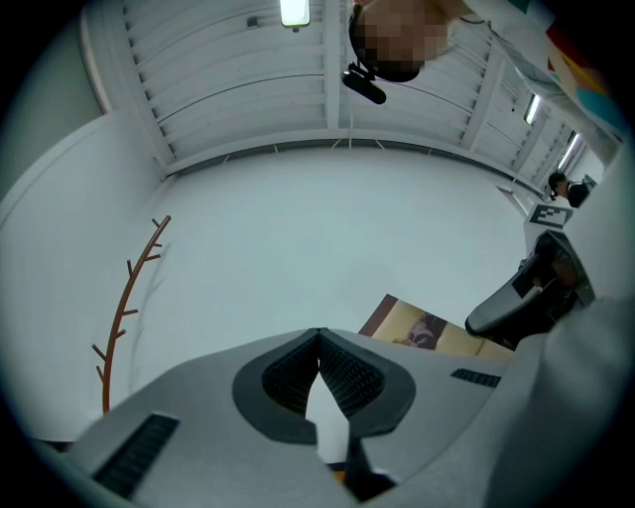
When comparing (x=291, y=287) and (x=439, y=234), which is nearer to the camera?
(x=291, y=287)

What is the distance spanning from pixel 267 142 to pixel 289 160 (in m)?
0.327

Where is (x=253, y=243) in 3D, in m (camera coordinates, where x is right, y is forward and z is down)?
(-0.329, 0.724, -0.056)

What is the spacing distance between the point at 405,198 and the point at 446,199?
403 millimetres

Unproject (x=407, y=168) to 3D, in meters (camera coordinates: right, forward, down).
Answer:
(0.806, 1.134, -0.786)

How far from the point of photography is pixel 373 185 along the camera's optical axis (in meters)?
0.969

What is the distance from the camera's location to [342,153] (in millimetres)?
1273

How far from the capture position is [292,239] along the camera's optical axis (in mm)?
729

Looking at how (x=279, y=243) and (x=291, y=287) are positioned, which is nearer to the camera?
(x=291, y=287)

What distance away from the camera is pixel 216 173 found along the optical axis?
1.192 metres

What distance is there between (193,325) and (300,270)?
530 millimetres

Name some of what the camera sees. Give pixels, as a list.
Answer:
- book [421,328]

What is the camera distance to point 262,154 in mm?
1336

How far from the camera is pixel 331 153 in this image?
1.273 m

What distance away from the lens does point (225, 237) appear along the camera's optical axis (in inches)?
29.47

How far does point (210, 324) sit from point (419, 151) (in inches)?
94.65

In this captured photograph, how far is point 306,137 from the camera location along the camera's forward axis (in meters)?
1.217

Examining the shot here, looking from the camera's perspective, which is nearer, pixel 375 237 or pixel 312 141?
pixel 375 237
